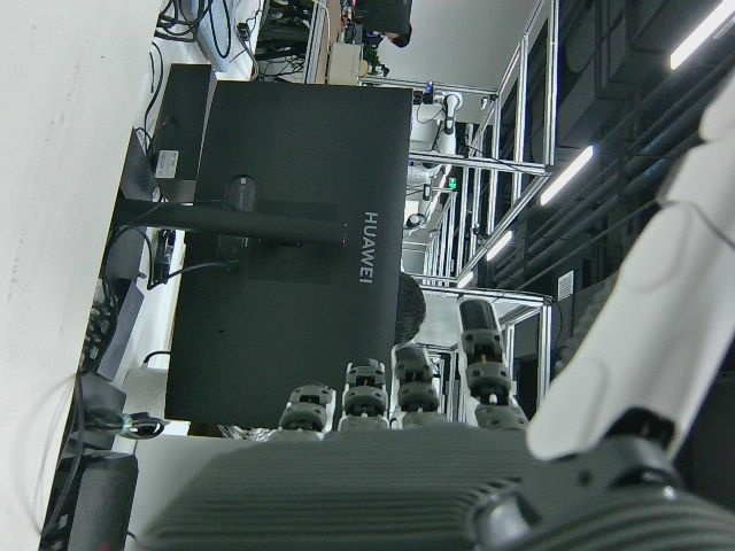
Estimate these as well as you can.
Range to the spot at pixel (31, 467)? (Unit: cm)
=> 49.2
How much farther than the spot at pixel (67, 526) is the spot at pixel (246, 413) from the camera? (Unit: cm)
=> 11.5
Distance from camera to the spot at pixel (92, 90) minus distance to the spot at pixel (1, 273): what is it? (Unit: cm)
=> 10.2
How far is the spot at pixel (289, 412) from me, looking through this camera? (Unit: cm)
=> 20.2
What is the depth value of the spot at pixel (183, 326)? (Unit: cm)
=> 76.2
